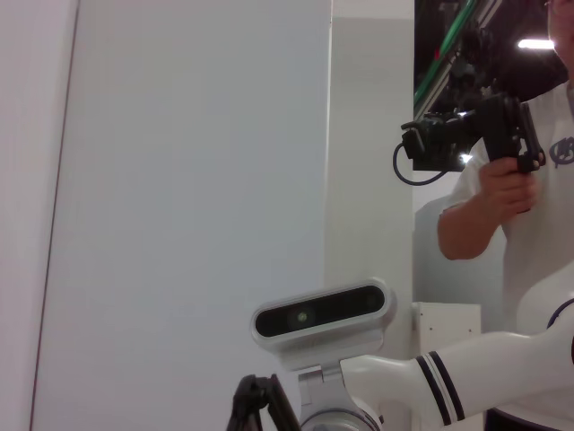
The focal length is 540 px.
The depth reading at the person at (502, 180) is 73.7 centimetres.
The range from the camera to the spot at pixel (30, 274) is 72.9 centimetres.
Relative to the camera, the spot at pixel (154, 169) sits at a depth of 79.1 centimetres.
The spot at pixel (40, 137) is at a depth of 74.7 centimetres.
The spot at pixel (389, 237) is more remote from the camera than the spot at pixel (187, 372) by 119.3 centimetres.
